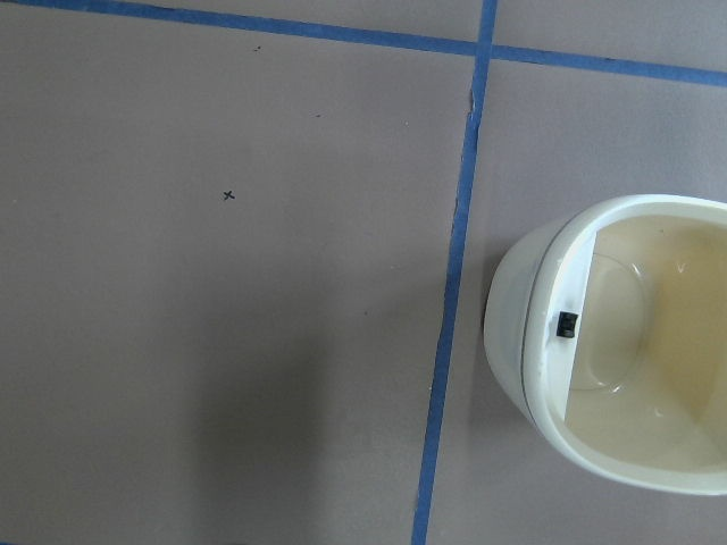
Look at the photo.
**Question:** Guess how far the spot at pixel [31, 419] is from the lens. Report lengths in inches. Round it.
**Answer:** about 15 inches

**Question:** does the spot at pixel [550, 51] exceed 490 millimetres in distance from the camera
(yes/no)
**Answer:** no

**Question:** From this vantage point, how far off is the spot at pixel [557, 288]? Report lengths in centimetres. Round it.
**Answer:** about 24 centimetres

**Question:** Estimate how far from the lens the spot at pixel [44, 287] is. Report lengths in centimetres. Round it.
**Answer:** about 38 centimetres

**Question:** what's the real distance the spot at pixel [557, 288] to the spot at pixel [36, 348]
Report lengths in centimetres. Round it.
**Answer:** about 36 centimetres

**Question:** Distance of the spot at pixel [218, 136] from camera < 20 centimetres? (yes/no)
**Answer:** no

